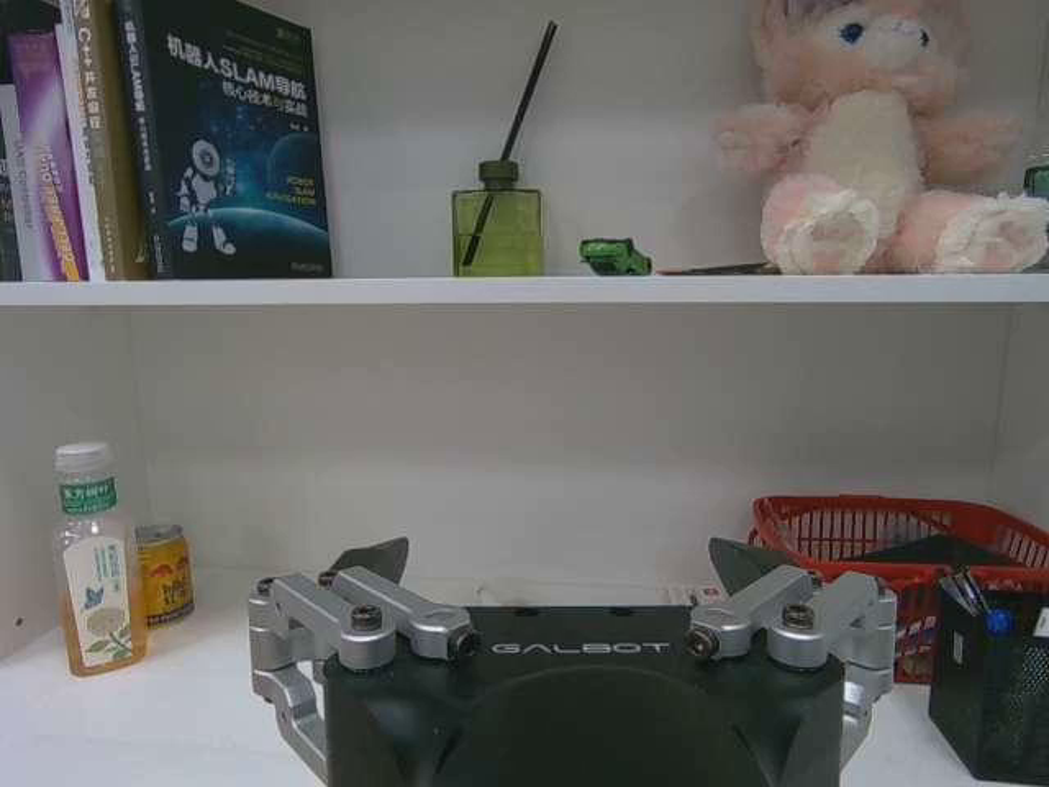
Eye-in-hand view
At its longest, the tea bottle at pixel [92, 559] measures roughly 20.7 centimetres.
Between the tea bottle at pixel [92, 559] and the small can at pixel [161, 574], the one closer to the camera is the tea bottle.
